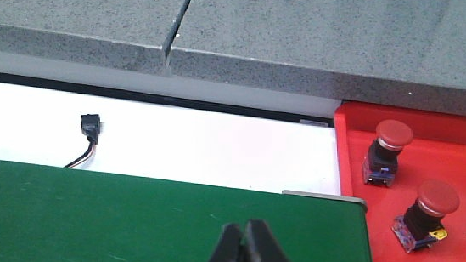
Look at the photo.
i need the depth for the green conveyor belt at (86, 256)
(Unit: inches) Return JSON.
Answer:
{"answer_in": 12.8}
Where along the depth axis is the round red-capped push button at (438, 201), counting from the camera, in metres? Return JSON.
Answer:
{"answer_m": 0.382}
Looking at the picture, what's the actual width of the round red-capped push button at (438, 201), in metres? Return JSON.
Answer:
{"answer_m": 0.036}
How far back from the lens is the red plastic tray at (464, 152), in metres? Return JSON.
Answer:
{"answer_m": 0.539}
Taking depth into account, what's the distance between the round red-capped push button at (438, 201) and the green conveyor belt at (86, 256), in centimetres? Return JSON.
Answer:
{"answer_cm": 30.6}
